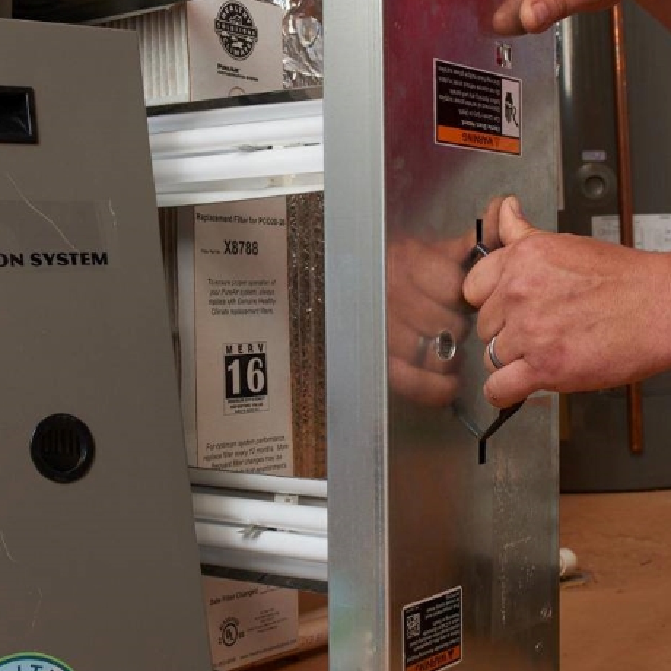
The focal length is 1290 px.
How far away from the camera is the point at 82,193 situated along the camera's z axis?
855mm

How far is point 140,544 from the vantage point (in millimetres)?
856

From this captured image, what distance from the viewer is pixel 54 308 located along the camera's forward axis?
0.83 meters

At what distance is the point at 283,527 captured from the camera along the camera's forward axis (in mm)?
939

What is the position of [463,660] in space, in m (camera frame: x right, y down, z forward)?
(0.09, 0.22, 0.89)

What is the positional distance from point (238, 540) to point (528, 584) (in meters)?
0.22

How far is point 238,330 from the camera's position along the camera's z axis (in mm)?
1229

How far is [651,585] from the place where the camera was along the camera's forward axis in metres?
1.67

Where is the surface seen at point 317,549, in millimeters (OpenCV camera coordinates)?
(-12, 148, 900)

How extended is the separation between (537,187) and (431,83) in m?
0.16

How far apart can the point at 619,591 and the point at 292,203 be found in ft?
2.32

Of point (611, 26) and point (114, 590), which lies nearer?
point (114, 590)

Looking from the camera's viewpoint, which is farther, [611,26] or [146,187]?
[611,26]

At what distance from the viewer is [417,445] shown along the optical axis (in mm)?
832

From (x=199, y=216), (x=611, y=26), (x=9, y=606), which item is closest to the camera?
(x=9, y=606)

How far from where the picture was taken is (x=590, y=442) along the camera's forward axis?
2.44 m

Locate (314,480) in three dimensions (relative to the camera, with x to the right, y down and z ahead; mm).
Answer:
(-15, 106, 948)

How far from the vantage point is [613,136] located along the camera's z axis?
242 centimetres

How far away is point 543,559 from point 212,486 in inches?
10.5

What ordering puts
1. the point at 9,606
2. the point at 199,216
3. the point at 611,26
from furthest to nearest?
the point at 611,26, the point at 199,216, the point at 9,606

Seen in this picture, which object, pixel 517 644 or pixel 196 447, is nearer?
pixel 517 644

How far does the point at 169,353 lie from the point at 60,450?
10 cm

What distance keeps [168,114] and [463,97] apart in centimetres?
28
